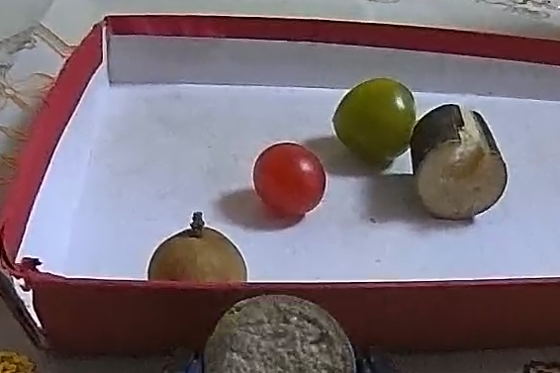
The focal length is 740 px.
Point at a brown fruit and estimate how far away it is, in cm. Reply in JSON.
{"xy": [196, 254], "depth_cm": 20.9}
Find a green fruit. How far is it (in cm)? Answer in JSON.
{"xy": [372, 121], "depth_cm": 29.7}
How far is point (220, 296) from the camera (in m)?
0.19
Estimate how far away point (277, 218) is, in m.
0.27
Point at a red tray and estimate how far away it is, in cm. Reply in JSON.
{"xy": [151, 125], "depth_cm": 32.3}
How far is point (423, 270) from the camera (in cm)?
25.2
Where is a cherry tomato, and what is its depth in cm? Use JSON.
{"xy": [289, 178], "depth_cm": 26.3}
